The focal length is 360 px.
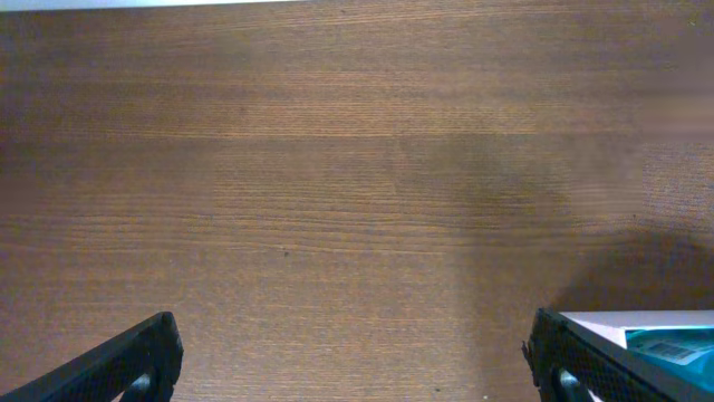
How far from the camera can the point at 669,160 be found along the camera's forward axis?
12.17 inches

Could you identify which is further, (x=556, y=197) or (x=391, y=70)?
(x=391, y=70)

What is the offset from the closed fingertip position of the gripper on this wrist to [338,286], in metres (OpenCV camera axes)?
(-0.016, 0.037, 0.208)

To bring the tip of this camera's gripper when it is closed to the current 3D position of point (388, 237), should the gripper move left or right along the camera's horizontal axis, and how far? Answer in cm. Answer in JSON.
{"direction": "right", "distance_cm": 2.7}

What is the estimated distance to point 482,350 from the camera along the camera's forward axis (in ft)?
0.93

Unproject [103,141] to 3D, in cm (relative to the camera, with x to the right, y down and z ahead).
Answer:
(-24.8, -5.9, 34.8)

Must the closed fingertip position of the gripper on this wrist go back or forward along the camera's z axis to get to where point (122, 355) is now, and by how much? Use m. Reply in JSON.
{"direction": "back", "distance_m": 0.023}

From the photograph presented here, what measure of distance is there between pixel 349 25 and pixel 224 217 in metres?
0.22

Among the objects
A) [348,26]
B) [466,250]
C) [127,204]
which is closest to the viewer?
[466,250]

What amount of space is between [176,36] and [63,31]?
0.13 metres

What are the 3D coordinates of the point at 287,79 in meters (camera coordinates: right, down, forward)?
(-0.069, -0.118, 0.350)

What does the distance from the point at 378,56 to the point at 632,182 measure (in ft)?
0.82

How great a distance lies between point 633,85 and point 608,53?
0.124ft

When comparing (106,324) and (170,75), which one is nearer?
(106,324)

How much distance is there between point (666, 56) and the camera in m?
0.33

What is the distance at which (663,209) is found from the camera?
0.30 m

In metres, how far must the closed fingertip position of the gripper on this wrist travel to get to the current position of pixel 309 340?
0.22

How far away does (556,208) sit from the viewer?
30.6cm

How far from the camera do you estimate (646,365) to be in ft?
0.21

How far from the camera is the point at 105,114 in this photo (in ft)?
1.16

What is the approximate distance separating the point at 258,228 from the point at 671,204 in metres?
0.35

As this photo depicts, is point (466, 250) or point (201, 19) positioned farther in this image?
point (201, 19)

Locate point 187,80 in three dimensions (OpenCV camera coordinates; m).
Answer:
(-0.169, -0.120, 0.358)

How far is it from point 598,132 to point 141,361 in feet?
1.21

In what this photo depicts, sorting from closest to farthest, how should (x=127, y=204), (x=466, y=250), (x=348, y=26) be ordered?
(x=466, y=250) < (x=127, y=204) < (x=348, y=26)

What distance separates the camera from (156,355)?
8.4cm

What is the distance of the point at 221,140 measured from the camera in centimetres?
34.0
